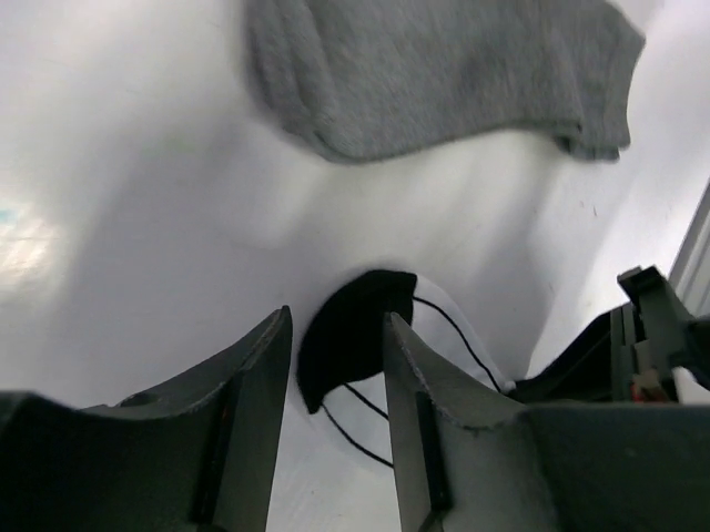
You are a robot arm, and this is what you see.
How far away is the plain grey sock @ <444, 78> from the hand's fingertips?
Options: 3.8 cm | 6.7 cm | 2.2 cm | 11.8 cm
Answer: 11.8 cm
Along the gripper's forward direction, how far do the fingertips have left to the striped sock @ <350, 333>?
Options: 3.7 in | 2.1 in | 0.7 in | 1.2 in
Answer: 0.7 in
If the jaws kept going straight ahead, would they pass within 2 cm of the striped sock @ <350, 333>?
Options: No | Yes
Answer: No
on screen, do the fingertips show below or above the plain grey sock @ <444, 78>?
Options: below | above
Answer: below
